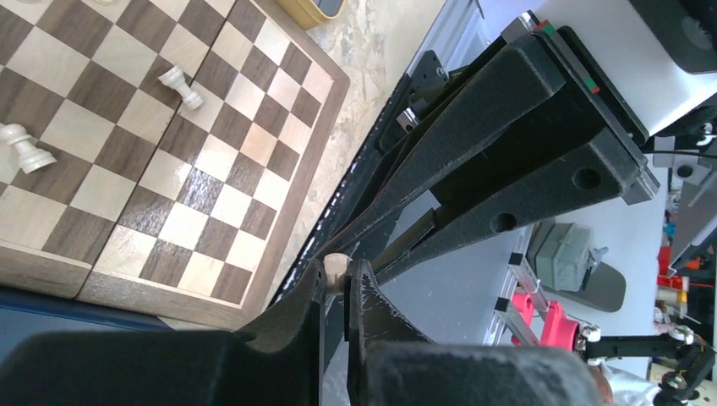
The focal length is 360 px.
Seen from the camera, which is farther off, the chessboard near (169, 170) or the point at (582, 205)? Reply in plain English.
The chessboard near (169, 170) is deeper.
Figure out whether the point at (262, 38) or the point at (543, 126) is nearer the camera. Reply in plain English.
That's the point at (543, 126).
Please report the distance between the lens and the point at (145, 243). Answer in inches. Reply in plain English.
Approximately 10.4 inches.
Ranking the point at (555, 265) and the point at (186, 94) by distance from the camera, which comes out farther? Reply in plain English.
the point at (555, 265)
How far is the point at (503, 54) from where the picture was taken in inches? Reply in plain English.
Close to 4.6 inches.
